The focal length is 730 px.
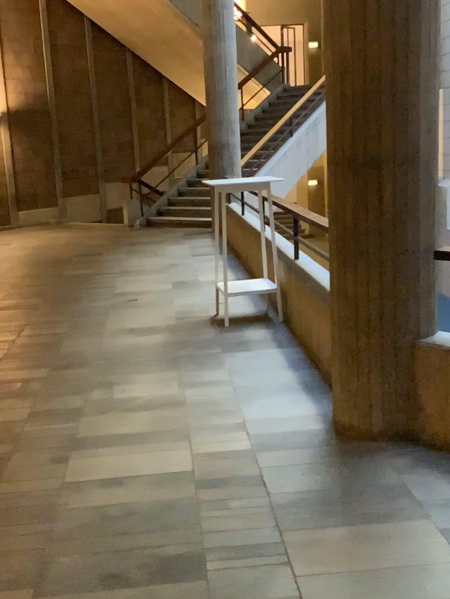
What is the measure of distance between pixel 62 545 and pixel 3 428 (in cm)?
133

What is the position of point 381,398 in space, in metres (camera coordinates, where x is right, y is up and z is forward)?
(0.77, -0.48, 3.62)

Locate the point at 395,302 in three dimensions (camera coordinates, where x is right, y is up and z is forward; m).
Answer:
(0.81, -0.01, 3.51)

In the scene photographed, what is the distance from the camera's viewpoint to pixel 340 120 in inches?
137

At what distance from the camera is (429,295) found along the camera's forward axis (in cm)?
364

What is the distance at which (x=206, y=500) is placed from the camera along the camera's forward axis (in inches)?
124

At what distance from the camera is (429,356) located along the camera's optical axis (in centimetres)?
357

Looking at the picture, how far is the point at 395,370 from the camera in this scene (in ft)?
11.8

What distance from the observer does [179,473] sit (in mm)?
3407

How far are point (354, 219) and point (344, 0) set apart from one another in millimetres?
1022

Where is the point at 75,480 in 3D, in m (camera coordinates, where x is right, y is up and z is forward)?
(-0.68, -0.82, 3.37)

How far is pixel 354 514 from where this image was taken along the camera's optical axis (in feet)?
9.80

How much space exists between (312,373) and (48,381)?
170 cm

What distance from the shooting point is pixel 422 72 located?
10.8 ft

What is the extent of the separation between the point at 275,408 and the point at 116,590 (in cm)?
178

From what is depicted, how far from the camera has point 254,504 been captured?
10.2 ft

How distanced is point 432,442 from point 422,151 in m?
1.40
